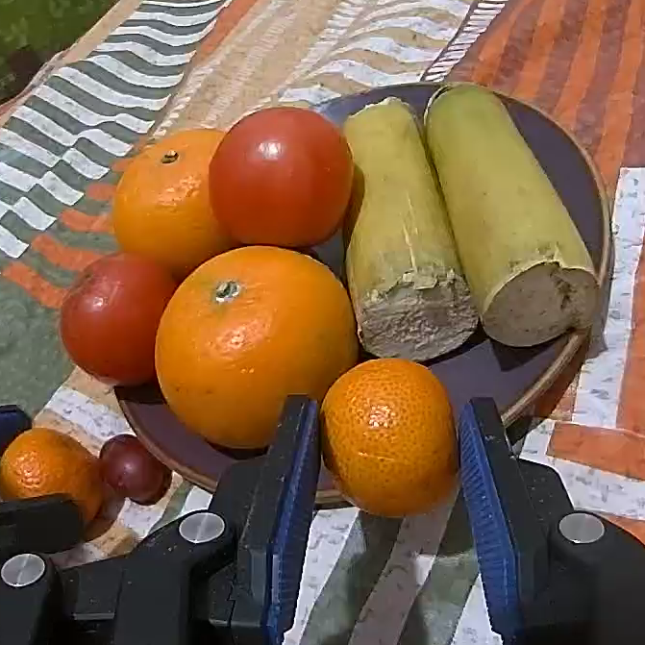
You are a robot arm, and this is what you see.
**Question:** If the robot grabbed at the view's centre and missed the brown plate near (509, 375), which way should the next attempt move, left or right?
**Answer:** right

**Question:** Which side should I shove the brown plate near (509, 375) from, left or right, so it slides out of the frame across the closer side edge?
**Answer:** left

